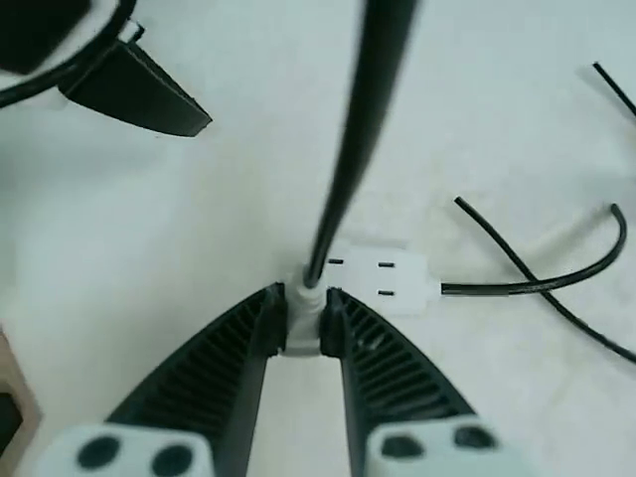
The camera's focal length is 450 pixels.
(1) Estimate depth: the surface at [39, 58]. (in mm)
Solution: It's 128 millimetres away.
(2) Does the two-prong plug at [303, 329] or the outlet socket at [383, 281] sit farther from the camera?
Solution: The outlet socket is further.
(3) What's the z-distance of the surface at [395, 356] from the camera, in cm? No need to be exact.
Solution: 10 centimetres or so.
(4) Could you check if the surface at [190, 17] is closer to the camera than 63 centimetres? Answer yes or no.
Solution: yes
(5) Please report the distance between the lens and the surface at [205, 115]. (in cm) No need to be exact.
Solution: The depth is 18 centimetres.
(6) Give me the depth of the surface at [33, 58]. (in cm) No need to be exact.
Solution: 13 centimetres.
